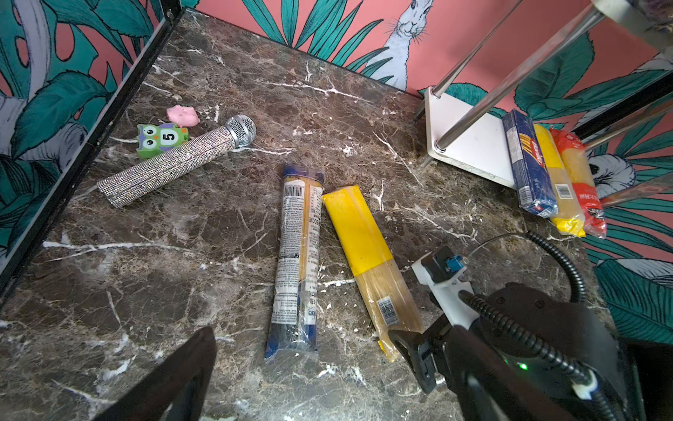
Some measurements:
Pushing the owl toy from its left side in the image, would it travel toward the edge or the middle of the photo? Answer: the middle
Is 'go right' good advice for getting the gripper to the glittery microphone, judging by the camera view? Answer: no
